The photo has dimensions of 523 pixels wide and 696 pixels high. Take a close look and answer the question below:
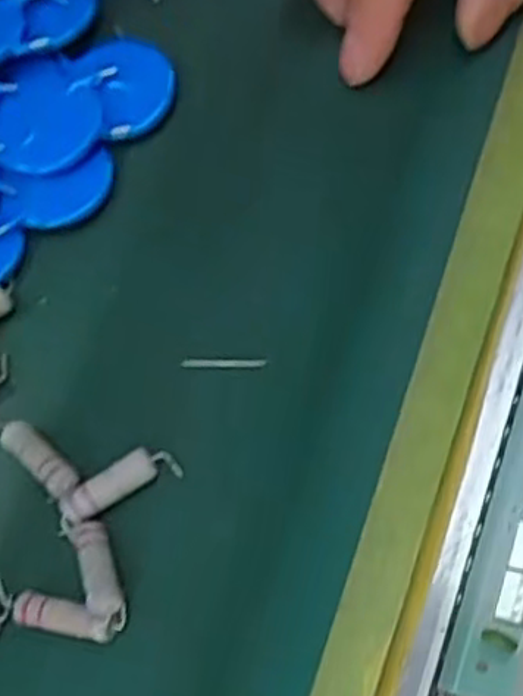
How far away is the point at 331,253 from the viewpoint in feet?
0.83

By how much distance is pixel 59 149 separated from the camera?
0.28 metres

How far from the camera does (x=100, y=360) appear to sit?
251mm

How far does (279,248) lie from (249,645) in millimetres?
108

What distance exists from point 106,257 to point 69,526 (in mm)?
80

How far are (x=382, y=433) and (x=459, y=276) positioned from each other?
0.146ft

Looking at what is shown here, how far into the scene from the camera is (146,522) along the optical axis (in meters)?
0.23

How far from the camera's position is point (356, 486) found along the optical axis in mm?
225

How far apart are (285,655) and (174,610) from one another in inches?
1.17

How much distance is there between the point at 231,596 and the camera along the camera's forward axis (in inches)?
8.63

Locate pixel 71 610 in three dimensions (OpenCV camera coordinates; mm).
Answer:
(-45, 63, 215)

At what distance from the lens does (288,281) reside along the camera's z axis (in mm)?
251

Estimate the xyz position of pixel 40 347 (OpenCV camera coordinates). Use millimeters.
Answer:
(-58, 2, 256)

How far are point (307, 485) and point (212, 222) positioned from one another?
0.273 feet

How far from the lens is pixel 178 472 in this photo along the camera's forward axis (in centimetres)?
22.8

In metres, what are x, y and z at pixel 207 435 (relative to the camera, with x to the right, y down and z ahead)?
(-0.013, 0.023, 0.232)

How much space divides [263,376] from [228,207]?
0.183 feet

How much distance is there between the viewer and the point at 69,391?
248 mm
